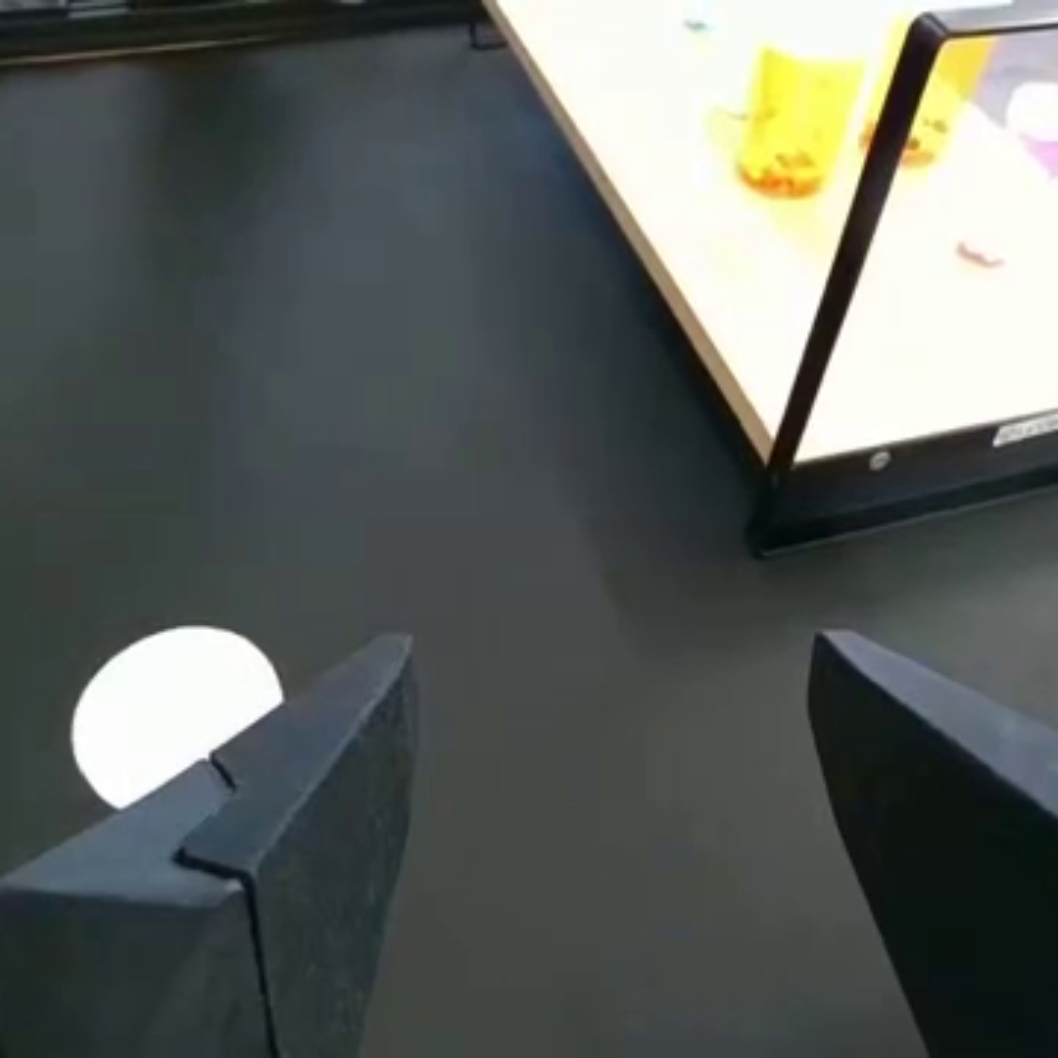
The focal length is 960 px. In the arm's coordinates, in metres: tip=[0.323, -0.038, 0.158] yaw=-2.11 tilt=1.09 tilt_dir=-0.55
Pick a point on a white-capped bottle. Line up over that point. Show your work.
White-capped bottle: pixel (171, 709)
Where the gripper would land: (577, 1048)
Offset right in the picture ≈ -0.120 m
Offset up in the picture ≈ 0.089 m
Picture right, in the arm's axes = (cos(yaw), sin(yaw)) = (cos(-2.11), sin(-2.11)) = (-0.513, -0.858)
Picture up, in the arm's axes = (-sin(yaw), cos(yaw)) = (0.858, -0.513)
Move = offset right × picture right + offset up × picture up = -0.120 × (-0.513, -0.858) + 0.089 × (0.858, -0.513) = (0.138, 0.057) m
Goal = tip + move = (0.323, -0.038) + (0.138, 0.057) = (0.461, 0.019) m
Length of the move = √(0.138² + 0.057²) = 0.149 m
Lined up to begin with (within 0.02 m)? 0.149 ≥ 0.02, so no
